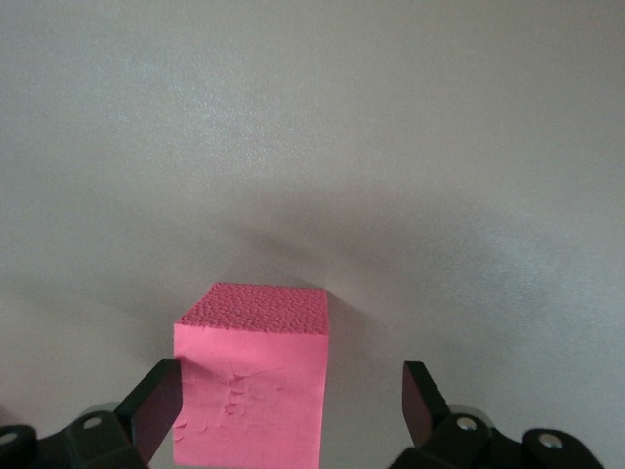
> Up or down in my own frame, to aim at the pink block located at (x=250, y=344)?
Up
